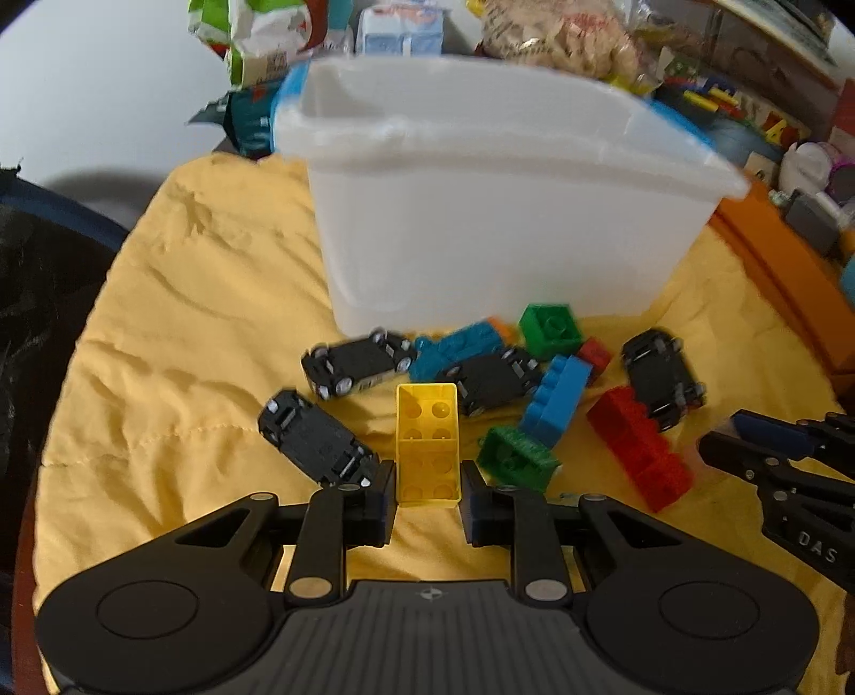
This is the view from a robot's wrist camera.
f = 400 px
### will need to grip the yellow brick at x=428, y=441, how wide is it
The span of the yellow brick at x=428, y=441 from edge to edge is 24 millimeters.

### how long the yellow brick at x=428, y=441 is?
Judging from the image, the yellow brick at x=428, y=441 is about 48 millimeters long.

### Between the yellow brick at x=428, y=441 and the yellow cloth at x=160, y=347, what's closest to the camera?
In this photo, of the yellow brick at x=428, y=441 and the yellow cloth at x=160, y=347, the one closer to the camera is the yellow brick.

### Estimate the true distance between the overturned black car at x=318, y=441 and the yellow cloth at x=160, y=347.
The overturned black car at x=318, y=441 and the yellow cloth at x=160, y=347 sit about 137 millimeters from each other.

